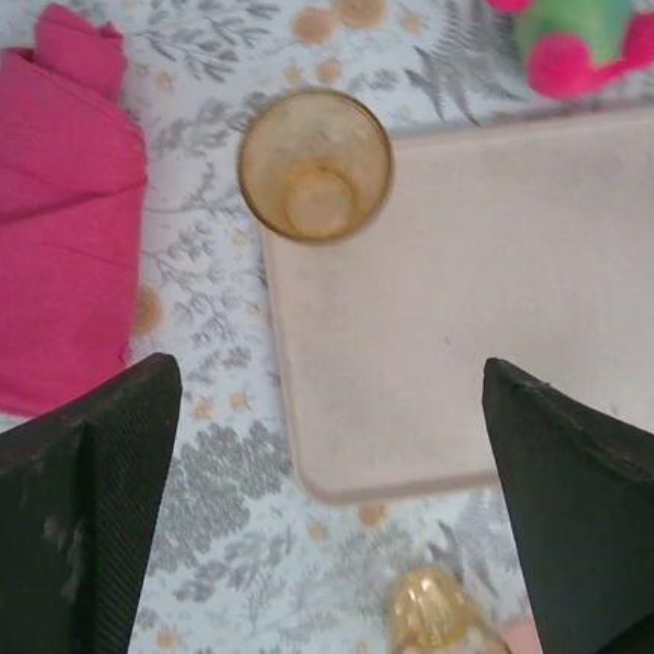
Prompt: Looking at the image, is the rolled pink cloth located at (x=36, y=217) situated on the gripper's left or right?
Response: Left

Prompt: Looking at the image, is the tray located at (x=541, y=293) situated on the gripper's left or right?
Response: Right

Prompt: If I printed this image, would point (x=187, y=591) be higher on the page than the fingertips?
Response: No

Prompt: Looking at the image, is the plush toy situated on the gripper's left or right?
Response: Right

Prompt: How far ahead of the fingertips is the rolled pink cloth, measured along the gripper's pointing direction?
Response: 19.7 cm

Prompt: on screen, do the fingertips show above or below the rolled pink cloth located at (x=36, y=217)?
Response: Below

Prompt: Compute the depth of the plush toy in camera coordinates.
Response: 39.1 cm

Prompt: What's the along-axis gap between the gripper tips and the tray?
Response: 21.3 cm

